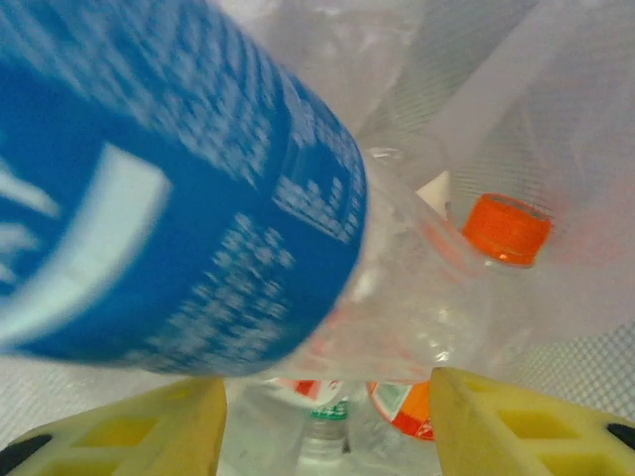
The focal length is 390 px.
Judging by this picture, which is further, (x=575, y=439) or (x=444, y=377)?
(x=444, y=377)

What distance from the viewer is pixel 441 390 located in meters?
0.084

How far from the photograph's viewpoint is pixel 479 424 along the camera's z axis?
65 mm

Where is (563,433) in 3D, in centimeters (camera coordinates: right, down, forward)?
(4.2, 3.3, 6.5)

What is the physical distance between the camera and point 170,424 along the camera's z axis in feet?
0.221

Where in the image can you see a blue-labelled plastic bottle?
[179, 189]

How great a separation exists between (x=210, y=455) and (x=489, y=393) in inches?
2.35

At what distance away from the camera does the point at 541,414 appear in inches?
2.74

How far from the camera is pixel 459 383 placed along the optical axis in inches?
3.15

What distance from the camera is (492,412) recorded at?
0.068 metres

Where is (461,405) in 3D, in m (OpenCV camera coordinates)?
(0.027, 0.032, 0.073)

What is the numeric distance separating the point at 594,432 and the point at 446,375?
28 millimetres

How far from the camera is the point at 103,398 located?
287 millimetres

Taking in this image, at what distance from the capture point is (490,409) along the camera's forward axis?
0.069m

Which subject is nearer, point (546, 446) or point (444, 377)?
point (546, 446)
